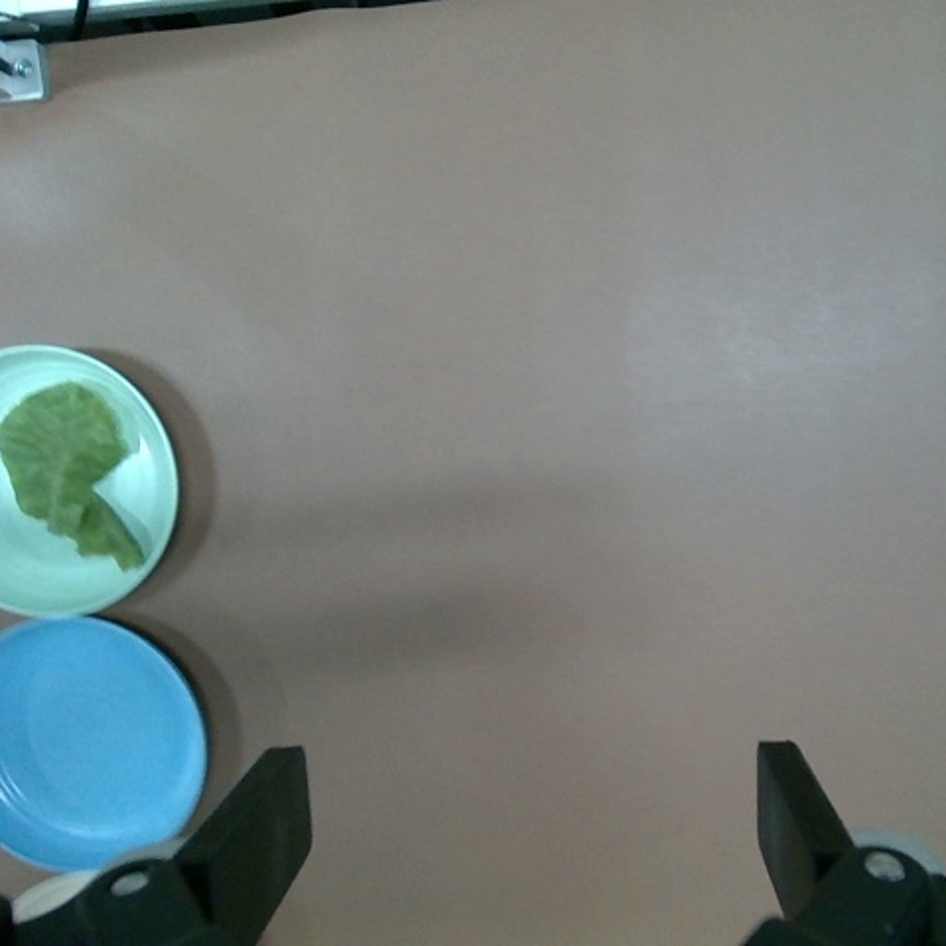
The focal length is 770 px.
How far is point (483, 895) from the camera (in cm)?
59.0
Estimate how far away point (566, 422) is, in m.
0.56
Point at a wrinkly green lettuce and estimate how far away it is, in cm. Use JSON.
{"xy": [58, 442], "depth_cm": 55.5}
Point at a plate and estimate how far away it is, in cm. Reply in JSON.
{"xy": [26, 570], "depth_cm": 56.6}
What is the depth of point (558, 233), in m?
0.55
